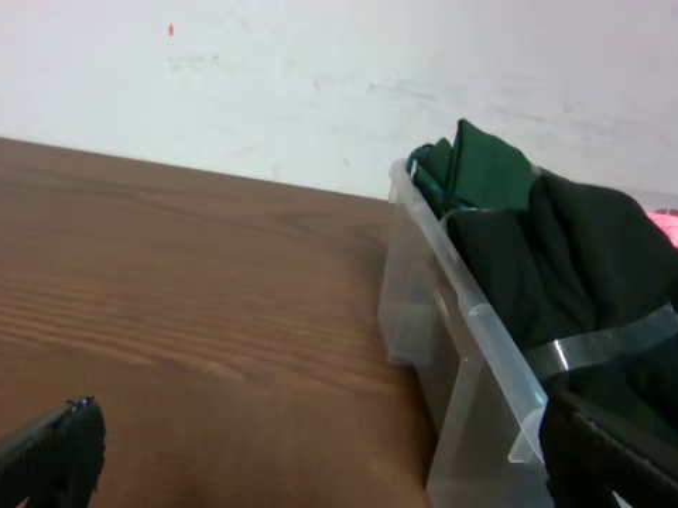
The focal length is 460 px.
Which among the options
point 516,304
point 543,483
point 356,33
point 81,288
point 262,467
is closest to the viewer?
point 543,483

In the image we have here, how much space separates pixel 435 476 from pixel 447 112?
0.43 metres

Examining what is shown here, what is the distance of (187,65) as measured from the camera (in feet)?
1.76

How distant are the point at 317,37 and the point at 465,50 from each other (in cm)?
17.1

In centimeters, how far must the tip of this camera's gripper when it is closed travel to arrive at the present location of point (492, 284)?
13.3

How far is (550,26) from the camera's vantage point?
52.3 centimetres

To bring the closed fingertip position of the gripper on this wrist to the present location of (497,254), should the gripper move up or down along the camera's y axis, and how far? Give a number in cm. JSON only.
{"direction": "up", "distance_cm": 3.4}

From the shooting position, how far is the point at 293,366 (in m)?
0.34

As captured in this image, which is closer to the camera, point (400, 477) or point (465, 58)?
point (400, 477)

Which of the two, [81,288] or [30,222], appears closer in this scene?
[81,288]

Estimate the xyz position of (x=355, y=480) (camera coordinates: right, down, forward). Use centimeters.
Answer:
(0.9, 13.4, 27.1)

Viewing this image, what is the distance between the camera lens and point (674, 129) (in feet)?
1.93

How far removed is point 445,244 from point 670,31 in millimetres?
490

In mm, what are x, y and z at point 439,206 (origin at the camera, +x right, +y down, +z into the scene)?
(63, -30, 295)

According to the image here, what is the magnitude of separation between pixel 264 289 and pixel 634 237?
28.3cm

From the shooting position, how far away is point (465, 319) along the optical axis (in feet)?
0.66

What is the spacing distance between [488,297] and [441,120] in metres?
0.42

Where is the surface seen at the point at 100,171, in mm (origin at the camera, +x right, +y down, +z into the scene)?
(-295, -102, 548)

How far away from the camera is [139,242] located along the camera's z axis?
0.44 m

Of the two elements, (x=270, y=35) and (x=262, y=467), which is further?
(x=270, y=35)

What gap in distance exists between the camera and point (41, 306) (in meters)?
0.34

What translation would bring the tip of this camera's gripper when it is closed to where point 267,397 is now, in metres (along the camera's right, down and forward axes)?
(-0.042, 0.064, 0.215)

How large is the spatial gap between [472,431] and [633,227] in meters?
0.12

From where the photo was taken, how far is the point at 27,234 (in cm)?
41.0

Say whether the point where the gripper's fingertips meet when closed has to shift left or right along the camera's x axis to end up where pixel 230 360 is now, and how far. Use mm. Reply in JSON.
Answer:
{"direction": "left", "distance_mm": 73}

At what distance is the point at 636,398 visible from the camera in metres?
0.19

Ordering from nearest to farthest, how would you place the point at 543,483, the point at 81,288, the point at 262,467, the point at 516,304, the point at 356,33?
the point at 543,483, the point at 516,304, the point at 262,467, the point at 81,288, the point at 356,33
